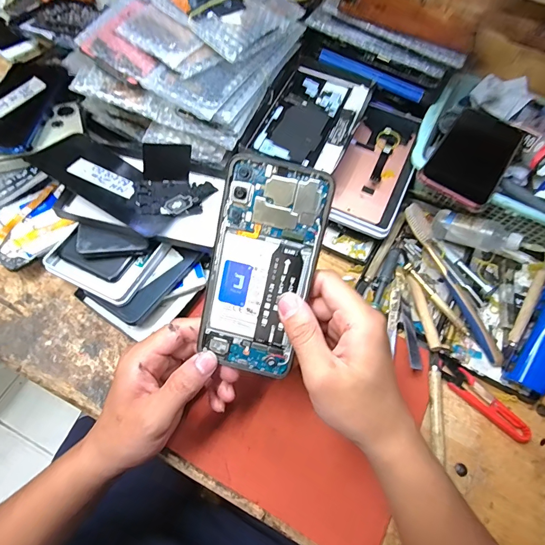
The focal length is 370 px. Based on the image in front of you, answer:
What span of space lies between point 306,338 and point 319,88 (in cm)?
34.7

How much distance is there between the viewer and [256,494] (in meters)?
0.32

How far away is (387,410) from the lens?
0.24m

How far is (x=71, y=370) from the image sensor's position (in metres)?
0.36

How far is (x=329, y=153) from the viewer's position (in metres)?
0.42

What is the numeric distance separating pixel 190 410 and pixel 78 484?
4.00 inches

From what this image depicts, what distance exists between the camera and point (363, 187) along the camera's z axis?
16.90 inches

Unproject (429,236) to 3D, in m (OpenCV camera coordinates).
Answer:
(0.173, -0.040, 0.412)

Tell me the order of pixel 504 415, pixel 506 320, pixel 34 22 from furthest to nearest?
pixel 34 22 → pixel 506 320 → pixel 504 415

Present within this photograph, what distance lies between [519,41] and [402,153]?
0.588 ft

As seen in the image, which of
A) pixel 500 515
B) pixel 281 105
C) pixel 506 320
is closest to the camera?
pixel 500 515

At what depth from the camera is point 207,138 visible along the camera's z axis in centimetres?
39.0

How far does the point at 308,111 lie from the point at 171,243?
226mm

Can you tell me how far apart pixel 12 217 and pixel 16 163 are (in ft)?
0.28

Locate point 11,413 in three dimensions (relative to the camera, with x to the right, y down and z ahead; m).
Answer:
(-0.704, 0.381, 1.004)

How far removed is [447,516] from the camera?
24.6cm

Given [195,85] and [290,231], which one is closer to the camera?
[290,231]

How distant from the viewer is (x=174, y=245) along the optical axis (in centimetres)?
40.2

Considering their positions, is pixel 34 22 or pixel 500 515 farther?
pixel 34 22

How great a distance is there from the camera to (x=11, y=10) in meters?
0.60

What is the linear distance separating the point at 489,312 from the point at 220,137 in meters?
0.35

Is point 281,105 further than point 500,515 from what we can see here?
Yes

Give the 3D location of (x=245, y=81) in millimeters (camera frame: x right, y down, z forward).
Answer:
(-28, -199, 386)
